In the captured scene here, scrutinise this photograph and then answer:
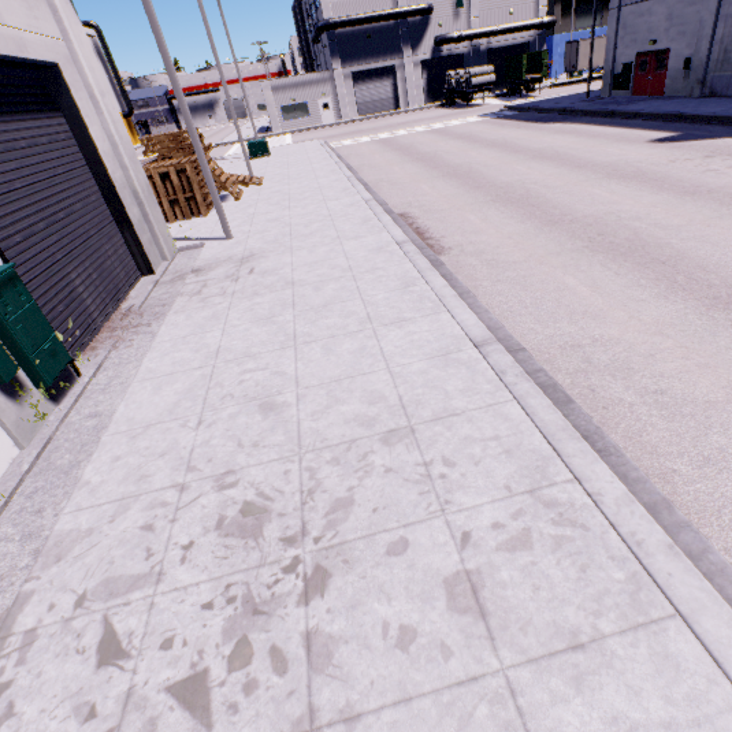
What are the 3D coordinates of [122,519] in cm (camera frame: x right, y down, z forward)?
(-240, 152, 453)

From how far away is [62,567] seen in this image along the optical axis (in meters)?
4.18

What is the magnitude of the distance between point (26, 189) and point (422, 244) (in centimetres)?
764

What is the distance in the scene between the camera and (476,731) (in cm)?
254

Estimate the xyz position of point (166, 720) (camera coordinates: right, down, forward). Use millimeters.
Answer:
(-1288, 2306, 2950)

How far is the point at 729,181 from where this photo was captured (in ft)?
35.7

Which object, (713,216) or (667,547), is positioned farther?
(713,216)

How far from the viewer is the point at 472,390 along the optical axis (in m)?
5.19

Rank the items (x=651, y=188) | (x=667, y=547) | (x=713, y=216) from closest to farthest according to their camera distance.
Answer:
(x=667, y=547) < (x=713, y=216) < (x=651, y=188)

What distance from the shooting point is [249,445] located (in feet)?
16.8

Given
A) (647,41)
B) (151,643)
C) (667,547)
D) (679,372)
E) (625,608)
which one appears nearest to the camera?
(625,608)

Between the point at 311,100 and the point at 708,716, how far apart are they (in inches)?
2264

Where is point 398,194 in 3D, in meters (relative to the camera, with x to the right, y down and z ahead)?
(1.23, -6.15, 15.67)

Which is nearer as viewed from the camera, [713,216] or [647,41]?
[713,216]

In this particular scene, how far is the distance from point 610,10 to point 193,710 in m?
39.3

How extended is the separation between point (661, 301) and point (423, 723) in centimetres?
665

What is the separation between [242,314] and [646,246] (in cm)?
801

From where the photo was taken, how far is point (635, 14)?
25889 millimetres

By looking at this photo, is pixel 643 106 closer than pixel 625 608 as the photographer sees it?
No

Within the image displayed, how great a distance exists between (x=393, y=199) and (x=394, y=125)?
2816 centimetres

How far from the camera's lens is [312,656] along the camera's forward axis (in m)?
3.08

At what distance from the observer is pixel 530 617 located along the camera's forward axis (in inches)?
118

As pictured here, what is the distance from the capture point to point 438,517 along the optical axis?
3810 mm
